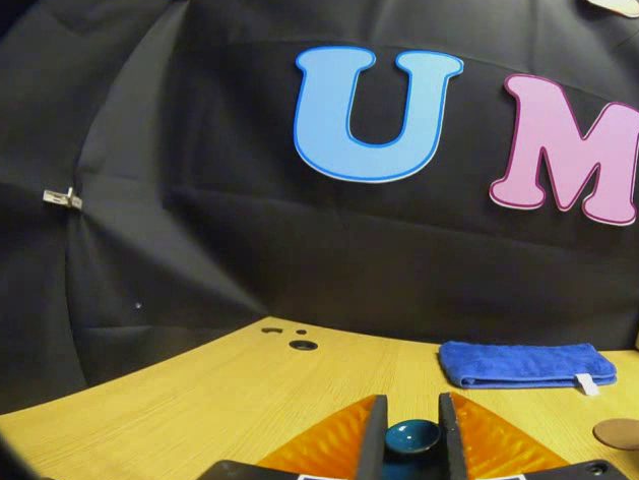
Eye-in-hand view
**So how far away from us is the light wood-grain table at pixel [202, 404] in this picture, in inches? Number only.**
13.0

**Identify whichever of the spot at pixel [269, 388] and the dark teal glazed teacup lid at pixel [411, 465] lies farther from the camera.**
spot at pixel [269, 388]

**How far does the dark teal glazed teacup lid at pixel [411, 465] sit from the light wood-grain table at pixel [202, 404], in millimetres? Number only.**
323

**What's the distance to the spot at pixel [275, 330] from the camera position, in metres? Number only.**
0.708

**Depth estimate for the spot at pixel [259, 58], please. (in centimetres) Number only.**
65.1

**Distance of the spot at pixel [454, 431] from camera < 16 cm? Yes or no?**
Yes

